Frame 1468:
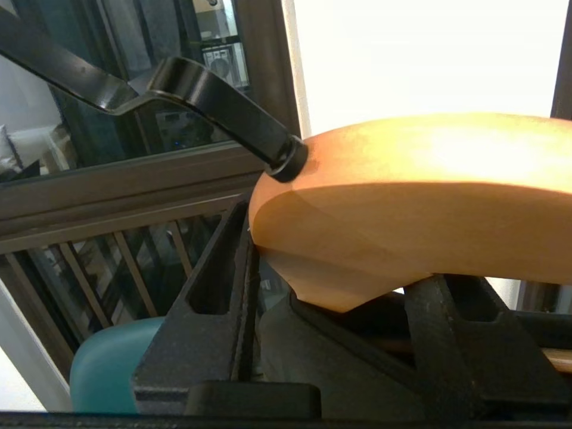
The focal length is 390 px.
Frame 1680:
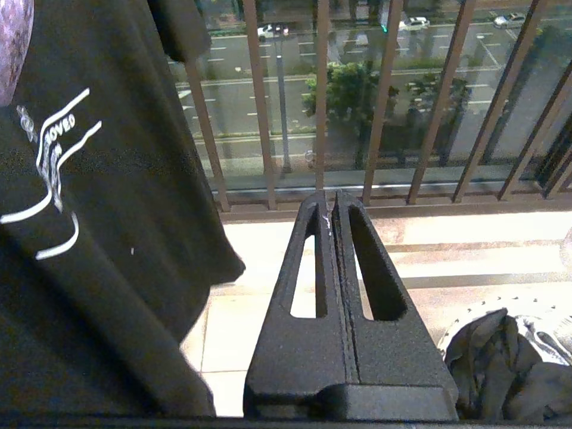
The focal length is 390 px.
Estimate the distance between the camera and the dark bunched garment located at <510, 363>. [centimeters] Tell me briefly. Around 82.5 cm.
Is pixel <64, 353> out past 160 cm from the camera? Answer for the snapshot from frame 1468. nope
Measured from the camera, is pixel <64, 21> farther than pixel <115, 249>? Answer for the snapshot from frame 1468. nope
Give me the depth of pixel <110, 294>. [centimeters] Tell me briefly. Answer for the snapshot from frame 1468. Approximately 100.7 cm.
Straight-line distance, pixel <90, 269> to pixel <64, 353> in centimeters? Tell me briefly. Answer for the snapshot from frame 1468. It's about 30.4 cm.
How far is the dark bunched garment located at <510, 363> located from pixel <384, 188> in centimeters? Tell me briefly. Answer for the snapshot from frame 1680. About 58.7 cm.
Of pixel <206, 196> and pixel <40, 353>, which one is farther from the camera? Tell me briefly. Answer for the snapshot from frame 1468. Farther: pixel <40, 353>
